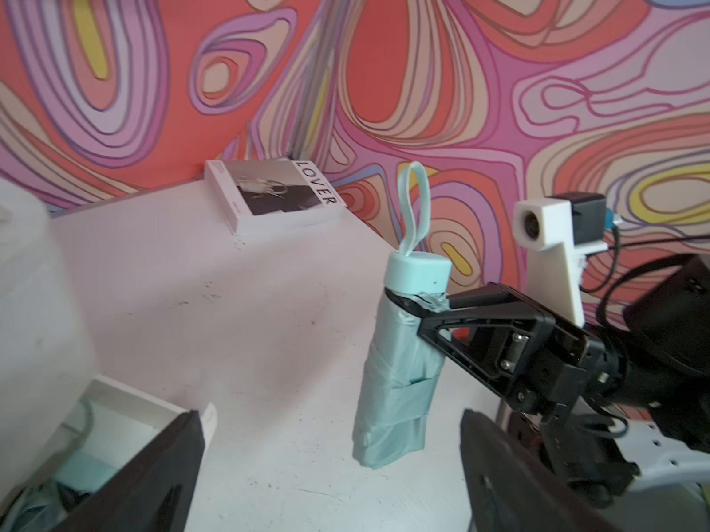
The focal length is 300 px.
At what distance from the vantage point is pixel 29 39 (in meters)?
0.323

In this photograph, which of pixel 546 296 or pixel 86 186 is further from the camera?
pixel 86 186

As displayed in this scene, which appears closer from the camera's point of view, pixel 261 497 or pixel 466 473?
pixel 466 473

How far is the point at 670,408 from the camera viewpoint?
263mm

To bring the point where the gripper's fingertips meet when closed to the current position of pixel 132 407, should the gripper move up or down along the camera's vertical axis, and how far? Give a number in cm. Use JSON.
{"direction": "down", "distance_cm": 8.6}

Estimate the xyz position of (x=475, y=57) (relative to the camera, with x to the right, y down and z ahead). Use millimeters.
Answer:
(217, -356, 560)

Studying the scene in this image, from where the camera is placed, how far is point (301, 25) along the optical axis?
63.3 centimetres

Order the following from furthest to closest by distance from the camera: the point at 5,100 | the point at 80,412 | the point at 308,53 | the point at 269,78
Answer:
the point at 308,53 → the point at 269,78 → the point at 5,100 → the point at 80,412

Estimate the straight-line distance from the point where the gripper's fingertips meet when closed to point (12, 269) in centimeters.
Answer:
18.4

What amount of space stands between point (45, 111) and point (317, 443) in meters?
0.558

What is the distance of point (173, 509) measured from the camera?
78mm

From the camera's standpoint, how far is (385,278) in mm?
220

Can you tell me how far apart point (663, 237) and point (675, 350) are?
1.338 feet

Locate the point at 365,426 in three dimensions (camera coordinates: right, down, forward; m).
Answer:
(0.007, 0.117, 0.236)

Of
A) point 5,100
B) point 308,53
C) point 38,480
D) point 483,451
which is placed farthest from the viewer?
point 308,53

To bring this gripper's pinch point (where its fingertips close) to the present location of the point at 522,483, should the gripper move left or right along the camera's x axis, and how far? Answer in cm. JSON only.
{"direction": "right", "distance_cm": 4.6}

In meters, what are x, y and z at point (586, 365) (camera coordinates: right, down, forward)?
(0.151, 0.061, 0.212)

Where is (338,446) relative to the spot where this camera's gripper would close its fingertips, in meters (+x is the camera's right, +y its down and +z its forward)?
(-0.014, 0.170, 0.293)

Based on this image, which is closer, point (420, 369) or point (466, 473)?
point (466, 473)

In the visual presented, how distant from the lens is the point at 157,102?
1.581 feet

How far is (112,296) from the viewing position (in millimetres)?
383

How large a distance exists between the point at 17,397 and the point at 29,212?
0.113 meters

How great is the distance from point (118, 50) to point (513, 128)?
65.8 cm

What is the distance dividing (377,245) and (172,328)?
45.8 centimetres

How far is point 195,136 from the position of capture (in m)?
0.574

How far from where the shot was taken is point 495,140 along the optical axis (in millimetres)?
592

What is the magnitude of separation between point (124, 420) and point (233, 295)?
0.667 ft
